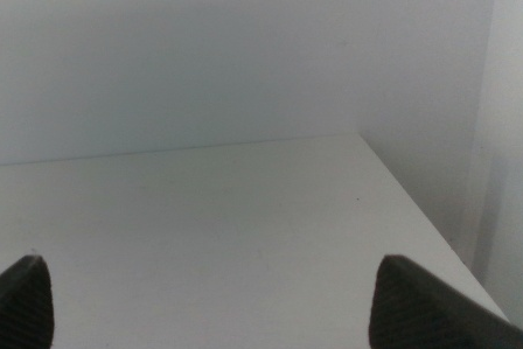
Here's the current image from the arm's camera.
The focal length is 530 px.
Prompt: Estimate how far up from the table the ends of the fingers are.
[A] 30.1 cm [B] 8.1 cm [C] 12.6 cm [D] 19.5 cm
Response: [D] 19.5 cm

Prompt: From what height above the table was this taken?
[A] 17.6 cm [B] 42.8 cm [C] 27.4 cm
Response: [C] 27.4 cm

